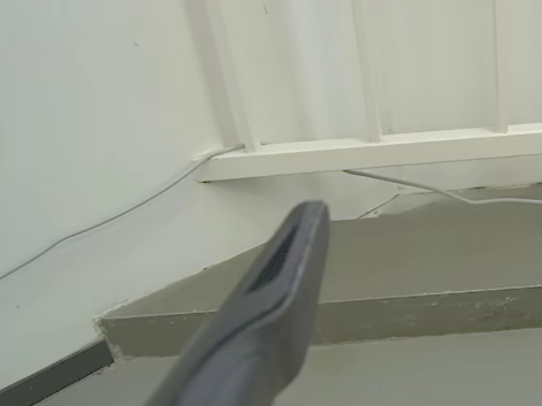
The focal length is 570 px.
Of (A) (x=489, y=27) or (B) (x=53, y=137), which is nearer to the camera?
(B) (x=53, y=137)

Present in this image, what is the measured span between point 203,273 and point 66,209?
0.218 metres

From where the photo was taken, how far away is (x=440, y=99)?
935mm

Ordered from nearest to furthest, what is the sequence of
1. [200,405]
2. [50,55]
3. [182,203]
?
[200,405] → [50,55] → [182,203]

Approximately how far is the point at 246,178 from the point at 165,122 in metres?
0.157

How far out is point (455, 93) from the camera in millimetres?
923

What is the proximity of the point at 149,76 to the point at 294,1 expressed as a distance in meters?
0.239

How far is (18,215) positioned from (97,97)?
16.6 cm

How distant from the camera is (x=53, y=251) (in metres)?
0.782

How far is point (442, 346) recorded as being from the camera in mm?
730

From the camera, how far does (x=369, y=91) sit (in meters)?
0.743

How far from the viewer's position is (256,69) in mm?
839

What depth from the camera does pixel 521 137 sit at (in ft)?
2.361

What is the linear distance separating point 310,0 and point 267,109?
0.579ft

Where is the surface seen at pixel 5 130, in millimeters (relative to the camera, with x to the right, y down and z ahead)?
(-290, -82, 711)

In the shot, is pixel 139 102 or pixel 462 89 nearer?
pixel 139 102

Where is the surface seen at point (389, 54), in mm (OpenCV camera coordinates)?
(193, -250, 920)

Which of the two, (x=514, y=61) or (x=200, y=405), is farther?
(x=514, y=61)

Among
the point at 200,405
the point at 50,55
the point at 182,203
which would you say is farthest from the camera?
the point at 182,203

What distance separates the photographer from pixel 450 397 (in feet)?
2.141

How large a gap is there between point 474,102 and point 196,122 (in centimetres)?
45.9

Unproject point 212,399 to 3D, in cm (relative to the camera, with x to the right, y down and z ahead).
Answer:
(-0.7, 2.5, 7.5)

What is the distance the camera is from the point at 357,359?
74.9 cm
